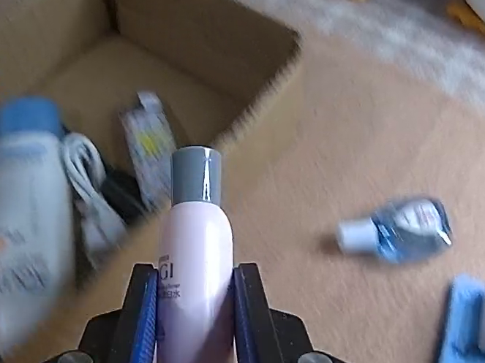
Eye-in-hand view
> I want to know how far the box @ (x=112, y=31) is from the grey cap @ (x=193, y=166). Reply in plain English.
The segment joining the box @ (x=112, y=31) and the grey cap @ (x=193, y=166) has a length of 22.0 cm.
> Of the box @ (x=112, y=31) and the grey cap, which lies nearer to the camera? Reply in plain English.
Of the box @ (x=112, y=31) and the grey cap, the lower depth value goes to the grey cap.
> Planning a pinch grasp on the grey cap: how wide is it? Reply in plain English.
The width of the grey cap is 1.3 cm.
